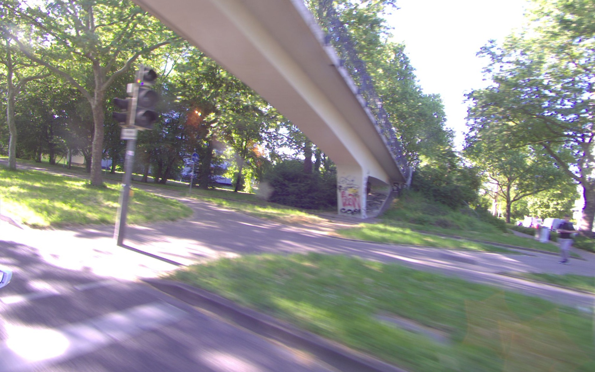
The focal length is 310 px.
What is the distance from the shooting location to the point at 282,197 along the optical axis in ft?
73.3

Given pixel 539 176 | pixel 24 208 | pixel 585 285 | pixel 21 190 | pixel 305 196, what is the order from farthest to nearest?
pixel 539 176 → pixel 305 196 → pixel 21 190 → pixel 24 208 → pixel 585 285

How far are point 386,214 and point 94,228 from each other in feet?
63.4

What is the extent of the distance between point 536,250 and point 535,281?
880cm

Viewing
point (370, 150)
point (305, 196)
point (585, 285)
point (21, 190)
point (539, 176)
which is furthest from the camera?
point (539, 176)

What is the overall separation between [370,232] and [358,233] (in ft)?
2.19

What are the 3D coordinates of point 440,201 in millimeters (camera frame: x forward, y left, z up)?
(24468, -11314, -529)

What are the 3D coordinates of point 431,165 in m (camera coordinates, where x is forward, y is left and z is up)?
(27.65, -11.96, 2.52)

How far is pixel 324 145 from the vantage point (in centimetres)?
1482

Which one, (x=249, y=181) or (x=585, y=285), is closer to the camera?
(x=585, y=285)

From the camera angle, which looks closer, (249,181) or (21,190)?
(21,190)

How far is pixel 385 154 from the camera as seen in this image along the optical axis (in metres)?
19.1

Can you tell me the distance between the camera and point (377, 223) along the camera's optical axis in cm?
1777

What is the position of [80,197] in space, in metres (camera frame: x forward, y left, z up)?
(11.90, 8.51, -0.14)

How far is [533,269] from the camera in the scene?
949cm

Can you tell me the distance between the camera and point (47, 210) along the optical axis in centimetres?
798

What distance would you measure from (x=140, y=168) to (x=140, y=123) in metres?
25.0

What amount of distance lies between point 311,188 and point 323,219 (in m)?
5.17

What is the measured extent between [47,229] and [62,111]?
33044mm

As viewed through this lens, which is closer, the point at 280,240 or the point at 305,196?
the point at 280,240

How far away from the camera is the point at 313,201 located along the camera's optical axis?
21.1 m

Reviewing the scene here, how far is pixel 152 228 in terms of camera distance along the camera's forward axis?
28.0ft

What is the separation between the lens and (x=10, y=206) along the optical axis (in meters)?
7.83
